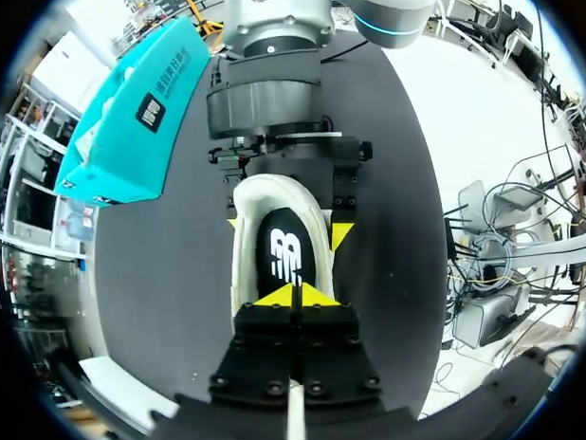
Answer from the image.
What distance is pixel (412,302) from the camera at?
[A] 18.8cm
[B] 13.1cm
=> A
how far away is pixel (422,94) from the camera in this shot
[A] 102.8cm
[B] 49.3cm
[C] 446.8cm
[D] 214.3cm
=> A
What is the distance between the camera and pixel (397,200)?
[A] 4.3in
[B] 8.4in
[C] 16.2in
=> B
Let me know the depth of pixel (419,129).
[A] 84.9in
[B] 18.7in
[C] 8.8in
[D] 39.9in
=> C
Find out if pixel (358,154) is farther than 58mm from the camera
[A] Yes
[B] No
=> A
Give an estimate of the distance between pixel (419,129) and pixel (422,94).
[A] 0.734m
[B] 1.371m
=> B
